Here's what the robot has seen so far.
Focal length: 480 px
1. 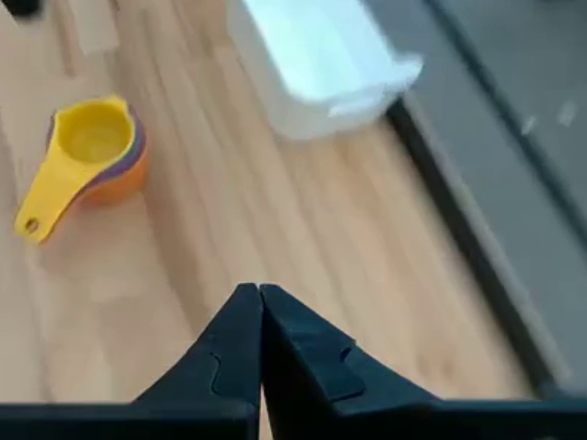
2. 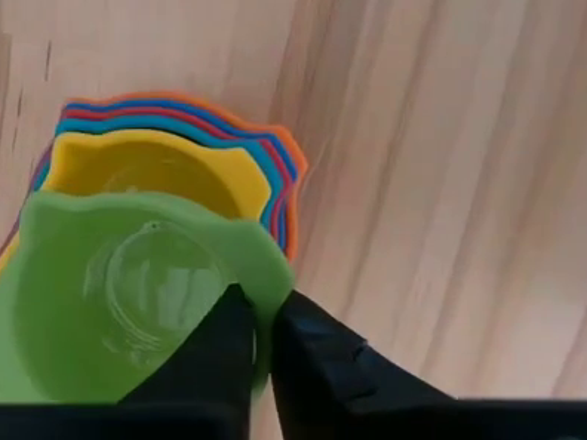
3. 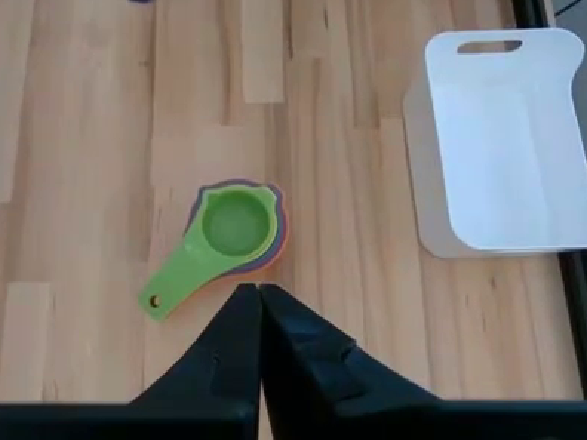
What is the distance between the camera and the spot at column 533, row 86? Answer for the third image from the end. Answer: ~188.3 centimetres.
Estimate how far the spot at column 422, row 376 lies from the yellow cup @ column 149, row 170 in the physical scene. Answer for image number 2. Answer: ~15.5 centimetres.
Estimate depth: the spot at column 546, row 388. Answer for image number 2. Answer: ~22.7 centimetres.
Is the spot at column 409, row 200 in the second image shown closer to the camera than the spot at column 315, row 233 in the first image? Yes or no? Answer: Yes.
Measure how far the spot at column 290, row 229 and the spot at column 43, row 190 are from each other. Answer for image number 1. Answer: ~22.2 centimetres.
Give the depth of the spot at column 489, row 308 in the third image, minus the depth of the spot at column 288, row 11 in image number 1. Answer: -9.2 centimetres.
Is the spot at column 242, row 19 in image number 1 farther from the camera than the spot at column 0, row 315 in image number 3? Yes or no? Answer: Yes.
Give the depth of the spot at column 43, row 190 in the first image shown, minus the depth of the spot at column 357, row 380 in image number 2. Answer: 28.5 centimetres.
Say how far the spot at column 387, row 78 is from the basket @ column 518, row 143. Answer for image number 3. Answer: ~14.3 centimetres.
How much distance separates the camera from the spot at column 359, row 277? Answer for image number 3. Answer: ~46.6 centimetres.
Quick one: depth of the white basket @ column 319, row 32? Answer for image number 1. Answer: ~56.6 centimetres.
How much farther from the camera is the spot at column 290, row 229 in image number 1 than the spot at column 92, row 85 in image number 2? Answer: 28.0 centimetres.
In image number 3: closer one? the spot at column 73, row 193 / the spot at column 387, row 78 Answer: The spot at column 73, row 193.
